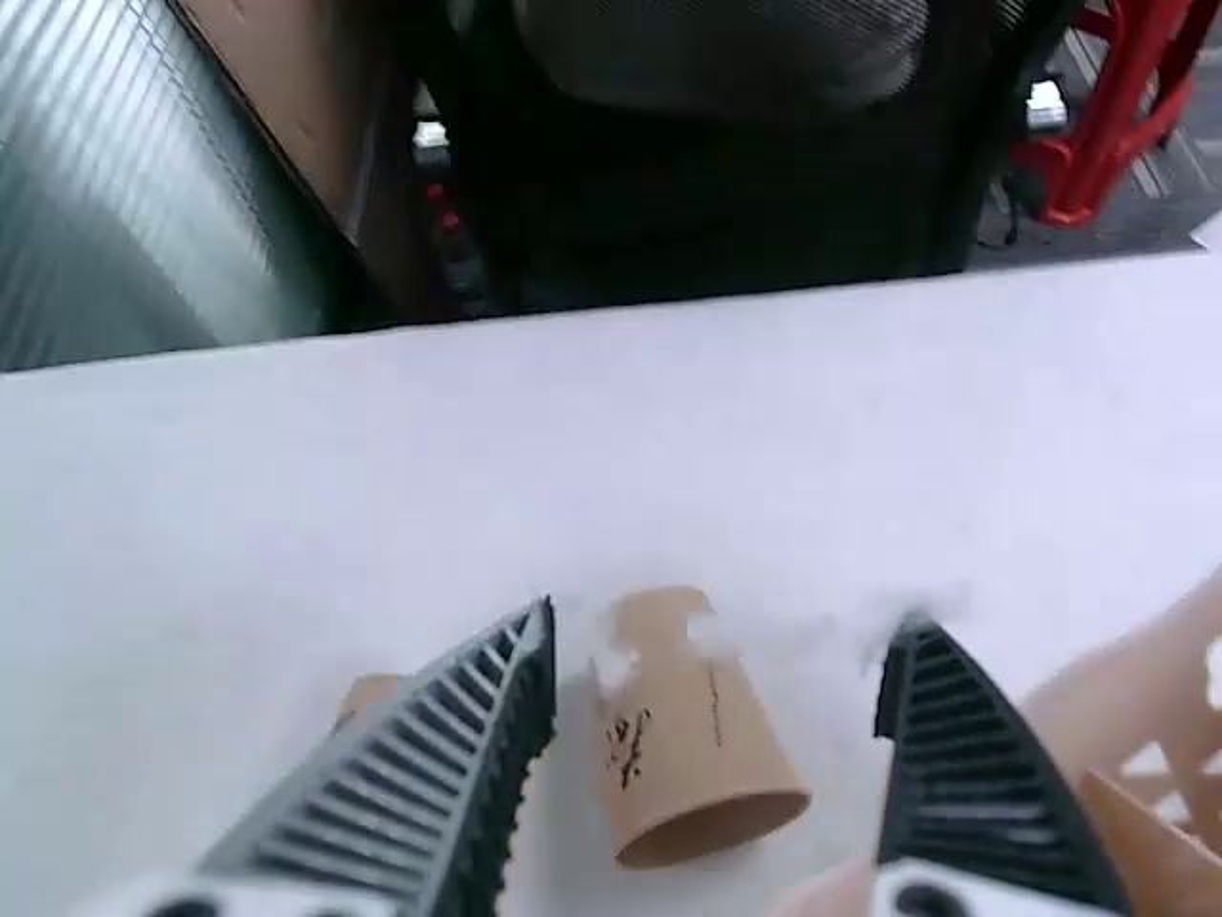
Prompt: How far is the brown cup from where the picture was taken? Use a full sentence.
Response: Along the camera's viewing axis, the brown cup is 0.270 m out.

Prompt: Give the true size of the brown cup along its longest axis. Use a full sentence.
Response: In real life, the brown cup is about 0.095 m long.

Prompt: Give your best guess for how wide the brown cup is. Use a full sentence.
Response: The estimated width of the brown cup is 0.057 m.

